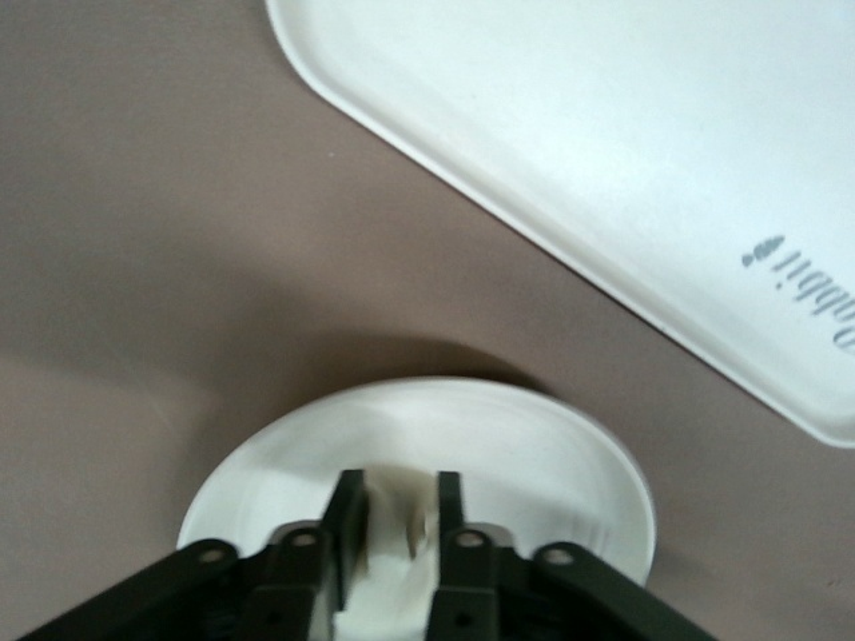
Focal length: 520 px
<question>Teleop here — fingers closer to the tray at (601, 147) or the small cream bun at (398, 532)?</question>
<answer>the small cream bun</answer>
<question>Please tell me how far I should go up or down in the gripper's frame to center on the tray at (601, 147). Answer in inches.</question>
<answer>up 4.7 inches</answer>
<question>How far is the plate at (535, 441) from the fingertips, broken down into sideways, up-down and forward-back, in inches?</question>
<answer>right 1.9 inches, up 0.7 inches and forward 0.9 inches</answer>
